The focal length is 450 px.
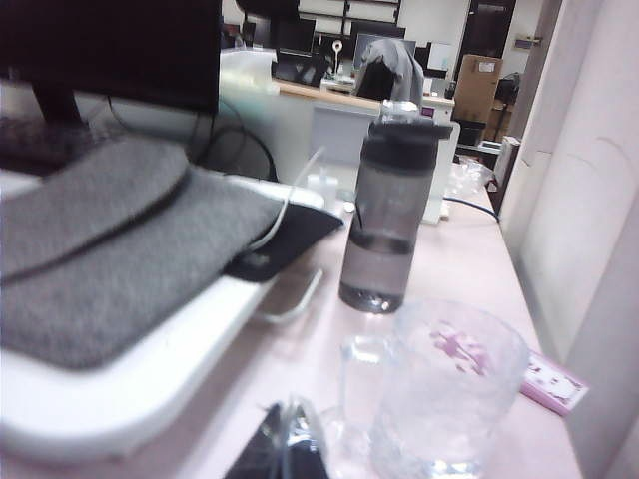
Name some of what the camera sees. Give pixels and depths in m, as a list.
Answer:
- plastic mug (449, 394): 0.240 m

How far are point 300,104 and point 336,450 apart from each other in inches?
21.53

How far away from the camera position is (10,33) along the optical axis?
59.4 centimetres

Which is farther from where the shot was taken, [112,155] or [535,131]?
[535,131]

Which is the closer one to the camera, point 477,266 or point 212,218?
point 212,218

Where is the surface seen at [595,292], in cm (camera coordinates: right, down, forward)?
(24.8, 4.8, 42.2)

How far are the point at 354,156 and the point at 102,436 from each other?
1.879 feet

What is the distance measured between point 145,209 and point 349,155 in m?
0.383

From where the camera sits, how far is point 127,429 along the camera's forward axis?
22.2 centimetres

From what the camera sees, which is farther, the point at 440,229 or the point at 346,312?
the point at 440,229

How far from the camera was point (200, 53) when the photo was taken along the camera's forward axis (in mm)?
558

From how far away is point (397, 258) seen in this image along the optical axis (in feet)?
1.453

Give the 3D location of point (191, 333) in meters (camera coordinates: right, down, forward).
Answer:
(-0.089, 0.060, 0.294)

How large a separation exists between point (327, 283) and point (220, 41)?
32.3 cm

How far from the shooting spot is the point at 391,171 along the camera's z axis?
406 millimetres

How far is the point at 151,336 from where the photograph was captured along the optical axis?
0.935ft

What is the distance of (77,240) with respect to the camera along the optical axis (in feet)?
1.171

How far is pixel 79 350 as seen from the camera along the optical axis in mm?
252
